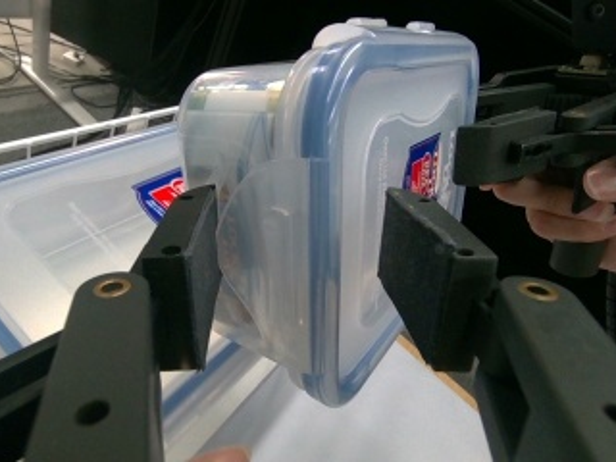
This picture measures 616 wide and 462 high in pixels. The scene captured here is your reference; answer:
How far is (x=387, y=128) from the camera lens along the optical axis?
129 millimetres

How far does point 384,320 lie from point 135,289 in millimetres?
120

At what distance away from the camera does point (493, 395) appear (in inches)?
3.06

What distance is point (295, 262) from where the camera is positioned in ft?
0.363

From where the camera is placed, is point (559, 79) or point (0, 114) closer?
point (559, 79)

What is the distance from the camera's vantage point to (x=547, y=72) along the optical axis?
238 millimetres

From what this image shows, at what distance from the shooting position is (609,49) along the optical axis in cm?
21.7

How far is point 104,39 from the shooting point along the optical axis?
165.5 cm

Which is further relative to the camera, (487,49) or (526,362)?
(487,49)

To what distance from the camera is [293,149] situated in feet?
0.325

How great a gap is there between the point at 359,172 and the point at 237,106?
0.038 metres

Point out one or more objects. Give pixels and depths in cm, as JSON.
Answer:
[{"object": "big box", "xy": [18, 231], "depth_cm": 14.7}]

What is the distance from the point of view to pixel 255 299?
130 mm

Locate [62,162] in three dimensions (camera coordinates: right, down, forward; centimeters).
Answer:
(-11.1, -3.1, 18.0)

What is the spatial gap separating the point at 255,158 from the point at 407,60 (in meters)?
0.057

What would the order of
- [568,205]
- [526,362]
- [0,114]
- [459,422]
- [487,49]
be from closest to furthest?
[526,362] → [568,205] → [459,422] → [487,49] → [0,114]

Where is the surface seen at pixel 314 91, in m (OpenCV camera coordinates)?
(0.001, -0.032, 0.097)

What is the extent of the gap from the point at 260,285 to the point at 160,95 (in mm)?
1769
